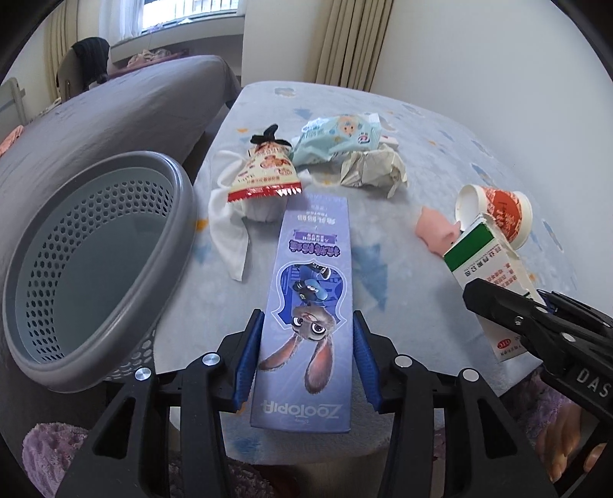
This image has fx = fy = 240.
Find the real distance, not the image one, between the surface at (x=227, y=441) and the surface at (x=464, y=132). Round it.
About 80 cm, straight-line.

Where in the image do you see a white cloth, and how far from the camera (in cm)?
(x=230, y=230), 16 cm

At which pixel can you see the grey perforated basket, and how far away, in cm?
(x=115, y=345), 10 cm

How far is the long purple Zootopia box @ (x=310, y=291) from the surface at (x=494, y=326)? Round it.
Straight line: 11 cm.

Does this frame include the red snack packet?
yep

